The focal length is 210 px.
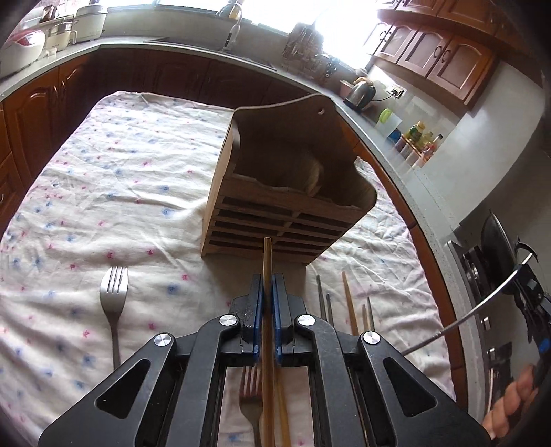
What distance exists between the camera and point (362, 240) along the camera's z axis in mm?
369

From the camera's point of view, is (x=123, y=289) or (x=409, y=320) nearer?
(x=123, y=289)

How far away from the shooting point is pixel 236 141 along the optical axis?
0.138 metres

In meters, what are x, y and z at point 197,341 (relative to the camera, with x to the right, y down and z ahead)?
(-0.025, 0.042, 0.067)

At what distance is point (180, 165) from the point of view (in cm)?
29.6

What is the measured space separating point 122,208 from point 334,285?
29.4cm

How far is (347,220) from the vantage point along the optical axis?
20.4 centimetres

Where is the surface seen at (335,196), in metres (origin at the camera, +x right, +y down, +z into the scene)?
(0.080, -0.033, 0.233)

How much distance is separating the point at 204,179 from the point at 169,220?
3.64 inches

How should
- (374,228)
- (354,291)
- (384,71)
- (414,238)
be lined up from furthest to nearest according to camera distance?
1. (384,71)
2. (414,238)
3. (374,228)
4. (354,291)

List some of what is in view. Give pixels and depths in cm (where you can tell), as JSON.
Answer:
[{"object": "slim wooden chopstick", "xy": [267, 261]}, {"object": "wooden utensil holder", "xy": [282, 193], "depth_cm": 16.4}]

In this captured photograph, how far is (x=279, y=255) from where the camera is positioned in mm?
246

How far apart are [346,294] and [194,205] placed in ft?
0.794

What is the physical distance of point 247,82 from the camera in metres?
0.966

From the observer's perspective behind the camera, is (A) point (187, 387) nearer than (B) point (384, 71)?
Yes

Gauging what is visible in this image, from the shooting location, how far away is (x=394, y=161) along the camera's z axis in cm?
71.8

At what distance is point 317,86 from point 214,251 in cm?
144.1

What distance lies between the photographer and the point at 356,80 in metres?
1.293
